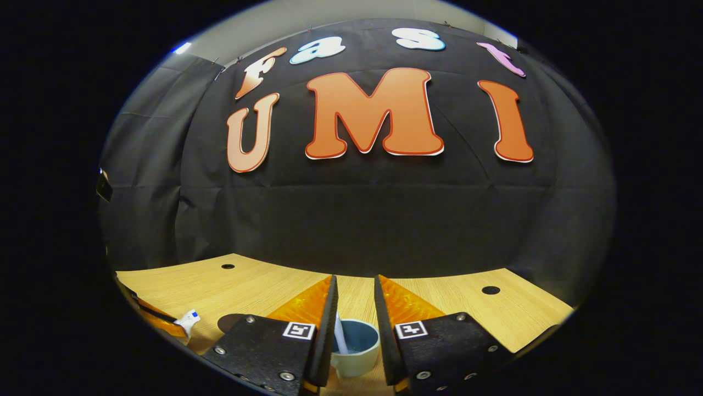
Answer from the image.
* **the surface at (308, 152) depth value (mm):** 461
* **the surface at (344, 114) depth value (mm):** 416
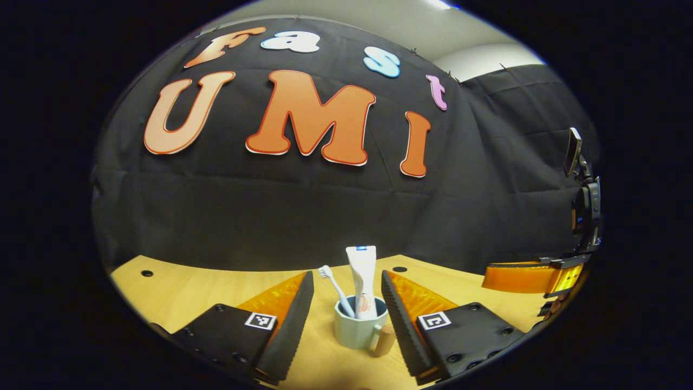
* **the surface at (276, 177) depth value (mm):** 448
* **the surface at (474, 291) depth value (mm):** 358
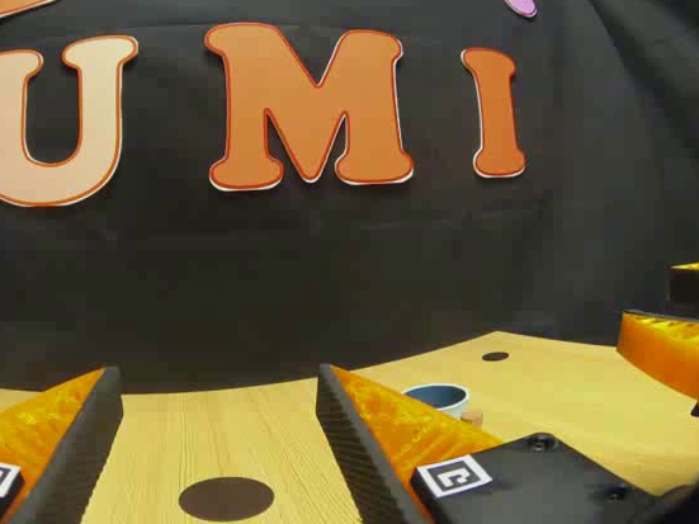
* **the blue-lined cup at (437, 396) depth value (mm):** 437
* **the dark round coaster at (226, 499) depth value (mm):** 341
